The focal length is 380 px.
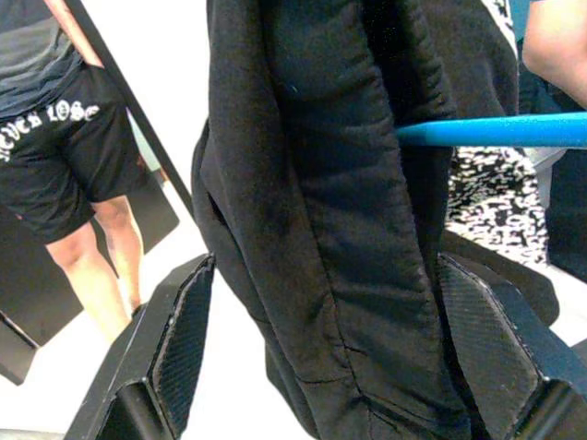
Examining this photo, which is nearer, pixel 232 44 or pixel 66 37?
pixel 232 44

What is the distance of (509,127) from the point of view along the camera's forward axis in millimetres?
83

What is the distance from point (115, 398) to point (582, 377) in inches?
3.19

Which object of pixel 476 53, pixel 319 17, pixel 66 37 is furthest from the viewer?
pixel 66 37

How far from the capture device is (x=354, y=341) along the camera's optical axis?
5.13 inches

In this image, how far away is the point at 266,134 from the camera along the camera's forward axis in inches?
4.31

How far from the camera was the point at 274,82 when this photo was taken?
0.341ft

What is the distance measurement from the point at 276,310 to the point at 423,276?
52 millimetres

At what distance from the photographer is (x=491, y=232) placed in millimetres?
146

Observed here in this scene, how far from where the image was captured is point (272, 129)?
109 mm

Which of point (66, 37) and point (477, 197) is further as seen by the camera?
point (66, 37)

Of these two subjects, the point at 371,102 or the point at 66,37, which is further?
the point at 66,37

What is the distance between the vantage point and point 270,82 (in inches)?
4.12

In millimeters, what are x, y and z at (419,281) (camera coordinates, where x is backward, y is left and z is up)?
(-104, -35, -17)

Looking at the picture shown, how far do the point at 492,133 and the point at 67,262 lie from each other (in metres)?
1.208

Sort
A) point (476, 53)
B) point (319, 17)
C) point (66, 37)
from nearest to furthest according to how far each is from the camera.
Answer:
point (319, 17)
point (476, 53)
point (66, 37)

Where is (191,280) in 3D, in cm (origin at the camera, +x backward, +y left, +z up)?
(-9.2, 2.5, -1.5)

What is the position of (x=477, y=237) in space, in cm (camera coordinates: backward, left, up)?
(-14.7, -7.3, -0.7)

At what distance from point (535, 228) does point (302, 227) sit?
0.095 meters

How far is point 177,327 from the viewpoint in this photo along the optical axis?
80 mm

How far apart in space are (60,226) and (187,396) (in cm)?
110.9

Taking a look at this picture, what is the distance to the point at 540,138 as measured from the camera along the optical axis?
7.8cm

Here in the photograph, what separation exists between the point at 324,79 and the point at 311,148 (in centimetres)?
2.1
